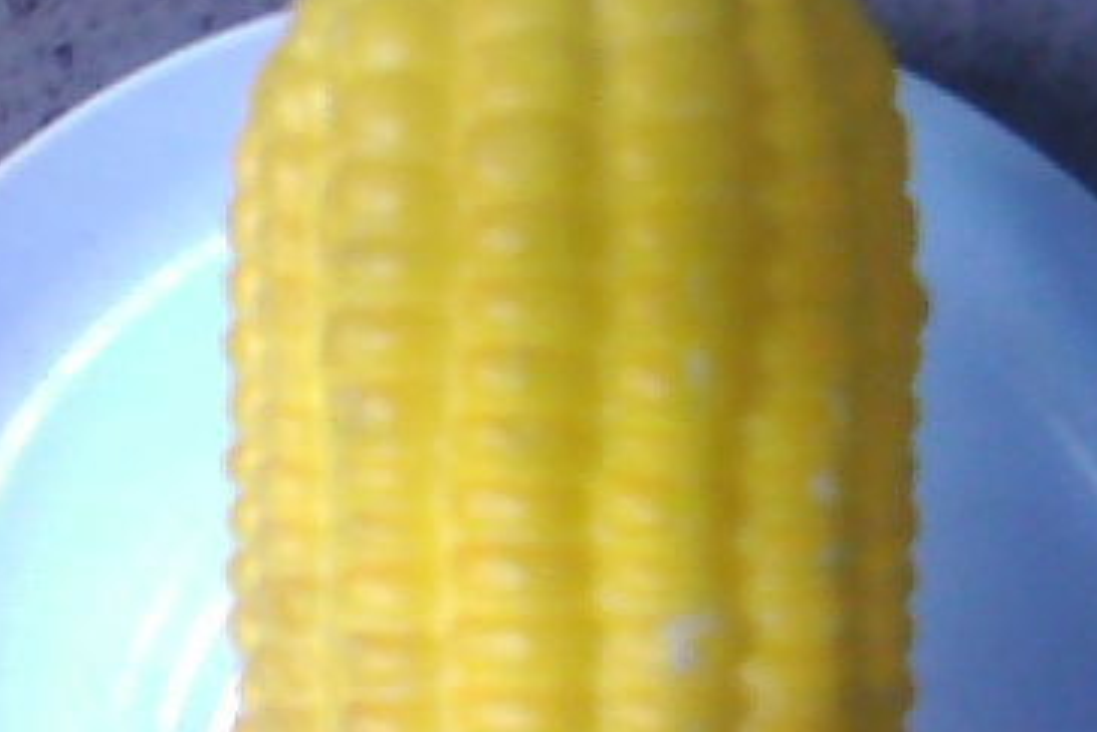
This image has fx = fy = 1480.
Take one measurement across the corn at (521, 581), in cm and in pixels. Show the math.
True span ≈ 4.2 cm
Opposite edges: (236, 581), (911, 581)
Apparent span = 911 − 236 = 675 px
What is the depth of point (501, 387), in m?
0.081
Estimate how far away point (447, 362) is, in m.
0.082
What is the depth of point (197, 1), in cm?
18.6
